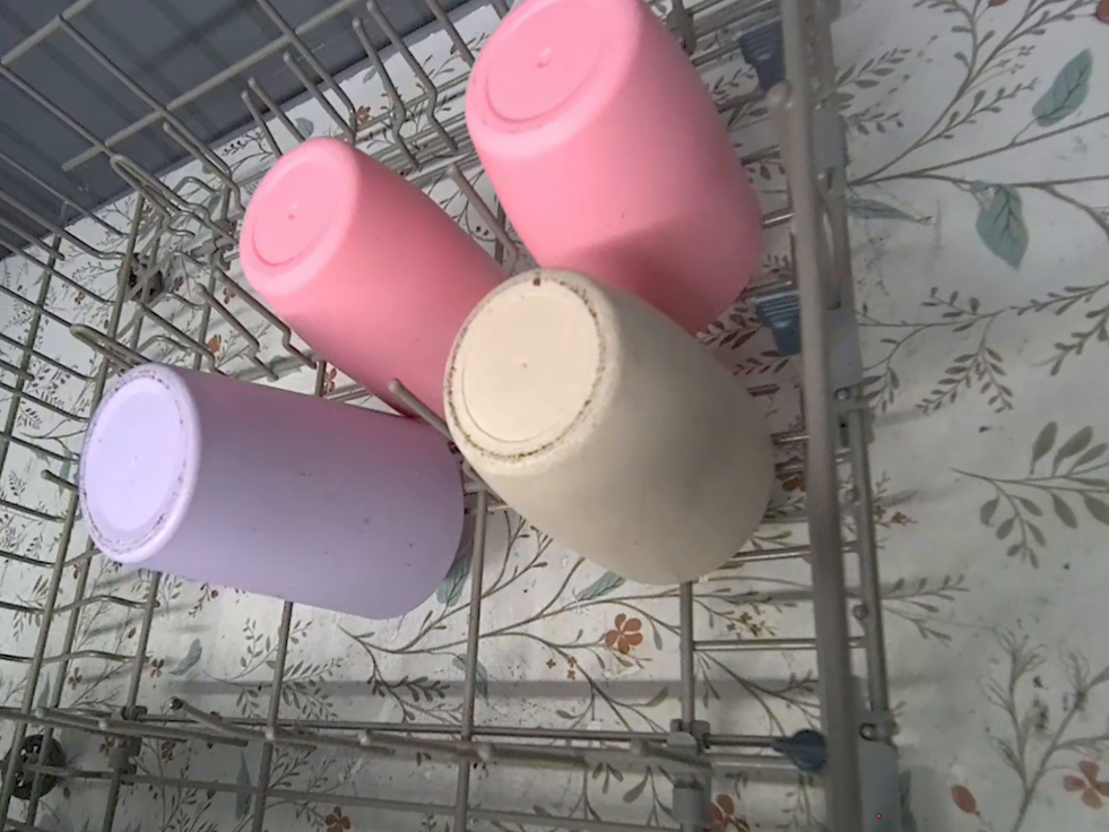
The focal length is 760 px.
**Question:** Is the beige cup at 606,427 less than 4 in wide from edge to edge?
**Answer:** yes

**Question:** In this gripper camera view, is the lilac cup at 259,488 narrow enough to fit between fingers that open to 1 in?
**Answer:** no

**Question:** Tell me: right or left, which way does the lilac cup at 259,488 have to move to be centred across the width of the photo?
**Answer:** right

